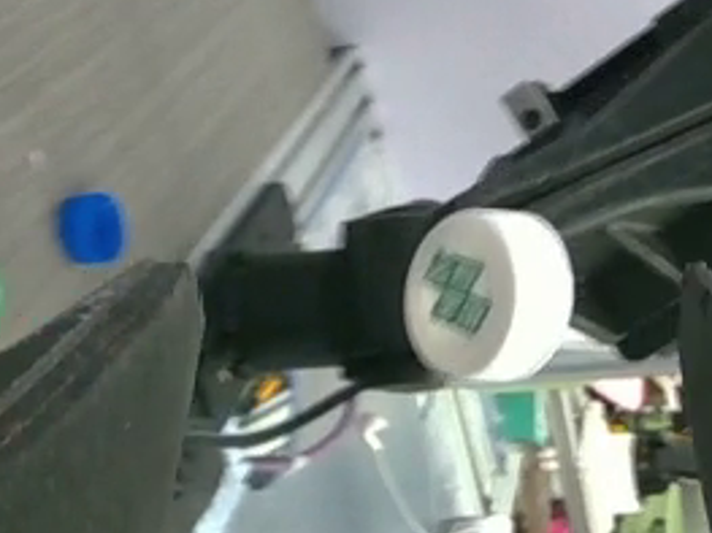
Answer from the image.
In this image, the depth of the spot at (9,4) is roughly 432 mm.
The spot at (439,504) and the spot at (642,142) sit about 763 mm from each other.
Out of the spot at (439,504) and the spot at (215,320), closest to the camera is the spot at (215,320).
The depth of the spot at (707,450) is 126 mm.
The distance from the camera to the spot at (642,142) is 208 mm.
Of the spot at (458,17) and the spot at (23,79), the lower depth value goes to the spot at (23,79).
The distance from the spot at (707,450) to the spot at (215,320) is 448 mm.
